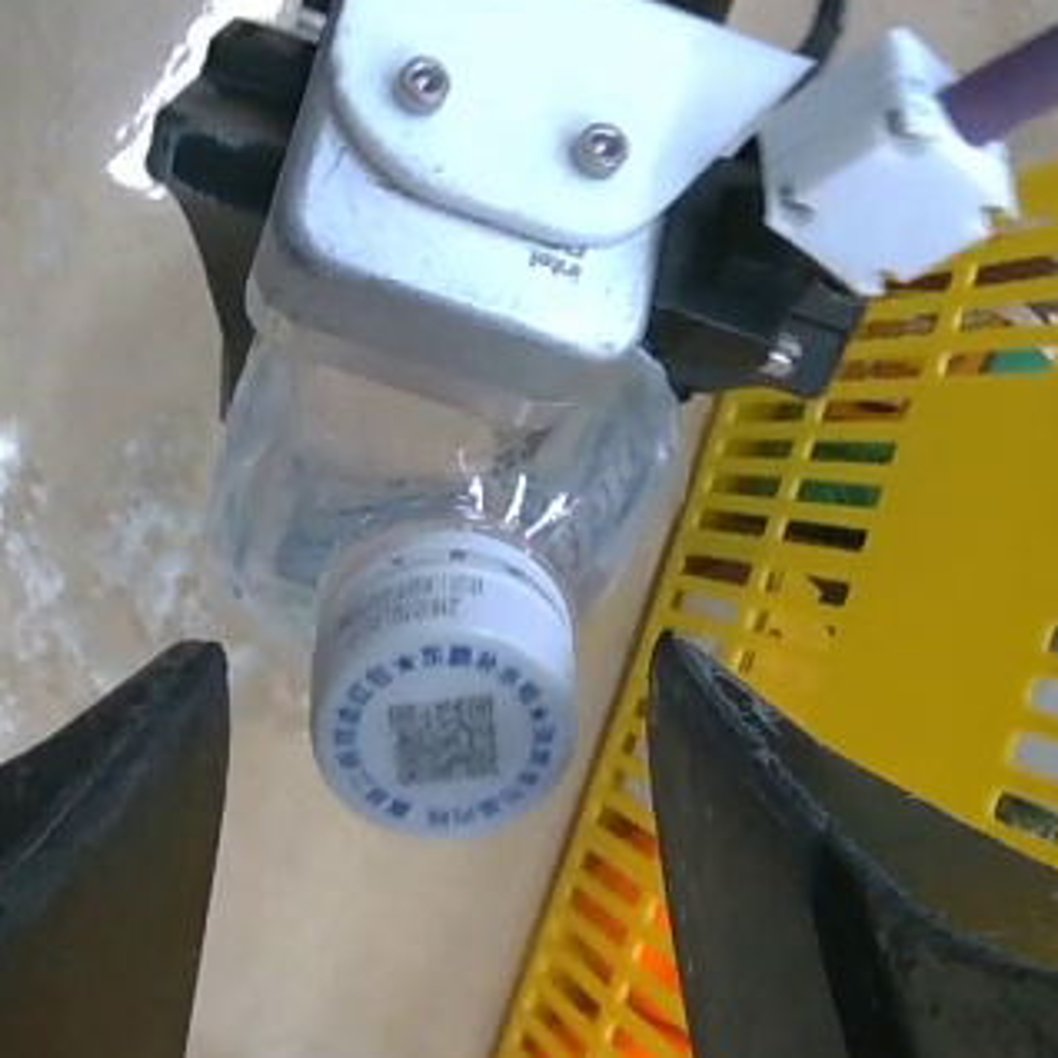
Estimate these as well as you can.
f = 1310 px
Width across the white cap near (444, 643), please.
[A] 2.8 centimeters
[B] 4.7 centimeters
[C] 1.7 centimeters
[A]
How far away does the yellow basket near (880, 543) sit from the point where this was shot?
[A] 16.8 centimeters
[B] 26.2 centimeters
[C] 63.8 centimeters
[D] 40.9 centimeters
[D]
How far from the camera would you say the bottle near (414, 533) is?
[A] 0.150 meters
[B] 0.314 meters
[A]
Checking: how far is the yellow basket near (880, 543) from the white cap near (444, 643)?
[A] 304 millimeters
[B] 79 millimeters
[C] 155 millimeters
[A]
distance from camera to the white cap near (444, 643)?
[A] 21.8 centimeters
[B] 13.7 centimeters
[B]
